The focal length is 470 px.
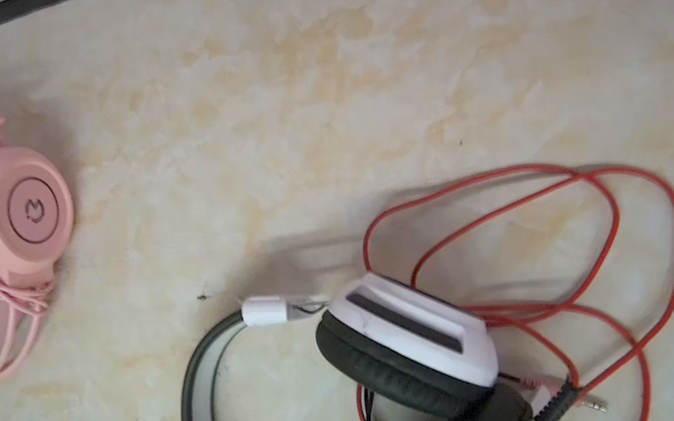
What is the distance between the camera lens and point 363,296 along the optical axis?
0.259 m

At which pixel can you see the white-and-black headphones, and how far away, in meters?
(406, 345), 0.235 meters

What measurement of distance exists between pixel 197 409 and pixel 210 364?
0.103 ft

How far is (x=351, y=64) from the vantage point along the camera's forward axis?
0.378m

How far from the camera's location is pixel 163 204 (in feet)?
1.270

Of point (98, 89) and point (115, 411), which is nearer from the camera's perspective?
point (115, 411)

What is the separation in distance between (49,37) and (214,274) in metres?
0.297

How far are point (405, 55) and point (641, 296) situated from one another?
21.4cm

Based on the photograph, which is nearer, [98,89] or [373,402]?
[373,402]

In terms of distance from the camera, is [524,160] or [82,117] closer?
[524,160]

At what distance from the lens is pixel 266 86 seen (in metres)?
0.389

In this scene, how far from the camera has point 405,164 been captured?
1.168 feet

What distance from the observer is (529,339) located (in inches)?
12.60

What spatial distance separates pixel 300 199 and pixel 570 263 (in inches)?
7.28

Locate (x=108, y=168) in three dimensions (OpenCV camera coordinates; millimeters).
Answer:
(-212, -37, 405)

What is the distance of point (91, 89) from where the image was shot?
0.424 meters

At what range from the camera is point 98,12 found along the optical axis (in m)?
0.438

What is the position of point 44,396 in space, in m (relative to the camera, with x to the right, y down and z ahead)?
(-0.267, 0.158, 0.375)
